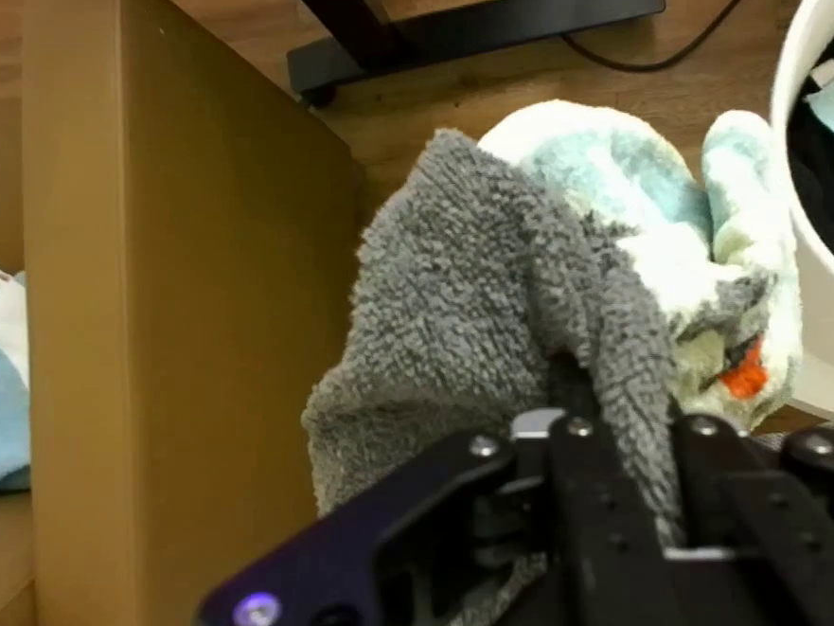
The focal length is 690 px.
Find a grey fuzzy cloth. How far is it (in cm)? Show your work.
Pixel: (501, 287)
Edge pixels: (352, 318), (671, 349)
Apparent size = √((671 - 352)² + (349 - 318)²) = 321 px
Real size ≈ 7.0 cm
Distance from the camera = focal length · real size / apparent size = 690 · 7.0 / 321 = 15.0 cm
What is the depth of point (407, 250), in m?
0.156
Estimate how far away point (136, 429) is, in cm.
62.9
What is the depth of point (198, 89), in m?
0.751
